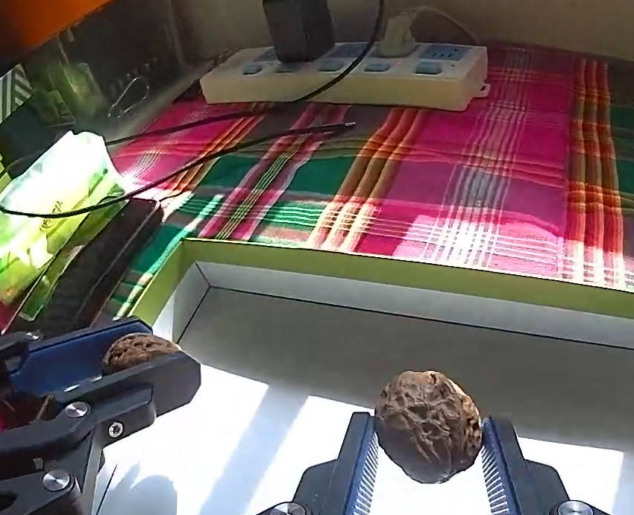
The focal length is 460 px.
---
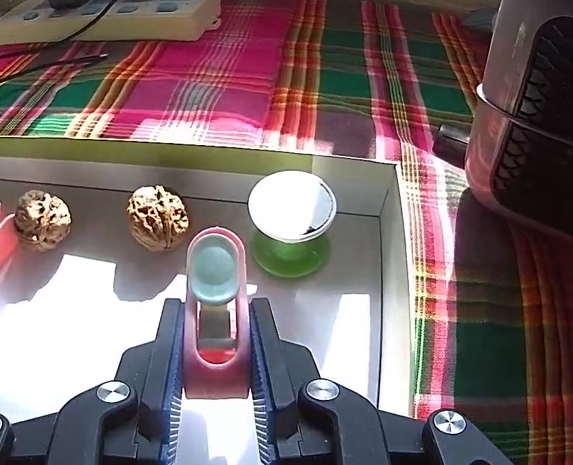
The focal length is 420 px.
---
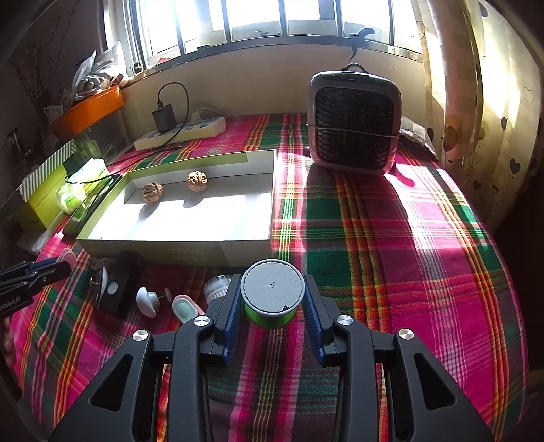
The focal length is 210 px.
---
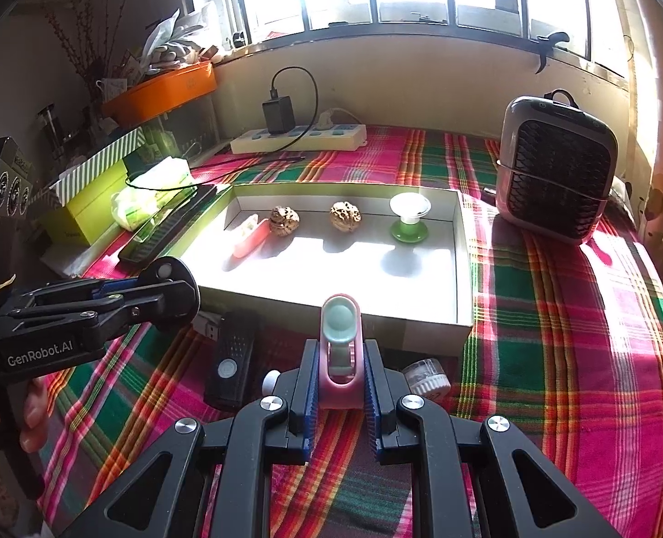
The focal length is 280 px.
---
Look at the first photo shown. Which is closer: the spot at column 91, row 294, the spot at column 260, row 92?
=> The spot at column 91, row 294.
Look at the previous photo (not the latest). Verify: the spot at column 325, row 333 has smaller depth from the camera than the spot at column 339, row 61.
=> Yes.
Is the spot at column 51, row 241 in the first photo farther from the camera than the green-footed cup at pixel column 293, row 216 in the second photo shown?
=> Yes.
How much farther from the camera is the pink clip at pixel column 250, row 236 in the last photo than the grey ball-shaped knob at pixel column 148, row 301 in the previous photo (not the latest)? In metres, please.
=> 0.12 m.
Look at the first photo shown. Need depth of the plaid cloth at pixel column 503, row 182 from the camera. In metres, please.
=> 0.24 m.
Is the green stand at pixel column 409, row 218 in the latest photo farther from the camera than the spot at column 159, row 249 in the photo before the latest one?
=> Yes.
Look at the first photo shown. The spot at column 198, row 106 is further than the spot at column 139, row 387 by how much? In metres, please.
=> 0.31 m.
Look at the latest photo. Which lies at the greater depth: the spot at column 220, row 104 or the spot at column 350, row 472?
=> The spot at column 220, row 104.
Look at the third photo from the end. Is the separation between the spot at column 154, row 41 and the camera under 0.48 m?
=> Yes.
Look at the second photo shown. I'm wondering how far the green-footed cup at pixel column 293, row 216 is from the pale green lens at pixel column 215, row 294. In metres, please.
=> 0.06 m.
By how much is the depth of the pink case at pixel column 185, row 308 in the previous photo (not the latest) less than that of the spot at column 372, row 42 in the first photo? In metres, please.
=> 0.21 m.
